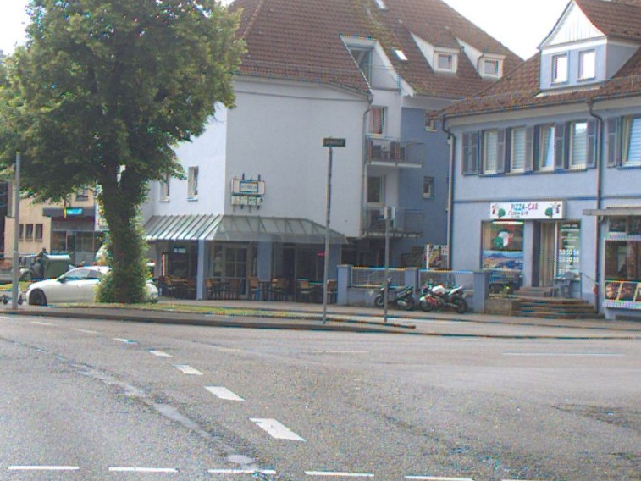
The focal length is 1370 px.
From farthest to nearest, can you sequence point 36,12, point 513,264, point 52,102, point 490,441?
point 513,264, point 52,102, point 36,12, point 490,441

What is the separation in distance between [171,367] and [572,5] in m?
34.8

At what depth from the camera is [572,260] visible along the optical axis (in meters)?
49.3

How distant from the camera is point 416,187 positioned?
61.0m

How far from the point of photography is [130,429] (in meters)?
11.5

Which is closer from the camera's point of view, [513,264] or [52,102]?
[52,102]

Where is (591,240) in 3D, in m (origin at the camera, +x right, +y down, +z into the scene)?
(9.34, 0.02, 48.36)

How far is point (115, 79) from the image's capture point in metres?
36.7

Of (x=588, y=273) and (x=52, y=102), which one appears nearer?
(x=52, y=102)

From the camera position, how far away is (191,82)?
3788 cm

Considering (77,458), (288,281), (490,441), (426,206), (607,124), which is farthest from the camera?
(426,206)

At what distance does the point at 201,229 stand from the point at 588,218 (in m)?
16.5

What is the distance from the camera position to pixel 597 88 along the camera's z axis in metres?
48.2

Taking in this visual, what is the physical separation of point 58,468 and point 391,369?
10.7m

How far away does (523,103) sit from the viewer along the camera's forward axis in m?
50.7

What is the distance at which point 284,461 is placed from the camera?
33.1 ft

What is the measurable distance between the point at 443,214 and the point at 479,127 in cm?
872

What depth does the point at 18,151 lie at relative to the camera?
37.4m

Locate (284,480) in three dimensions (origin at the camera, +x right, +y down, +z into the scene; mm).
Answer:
(-253, 1560, 9348)

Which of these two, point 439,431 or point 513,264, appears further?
point 513,264

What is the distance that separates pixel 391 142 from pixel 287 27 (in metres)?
6.63

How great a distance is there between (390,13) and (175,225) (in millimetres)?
14669

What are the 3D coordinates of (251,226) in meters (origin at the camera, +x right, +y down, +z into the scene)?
(-2.82, -0.55, 56.16)
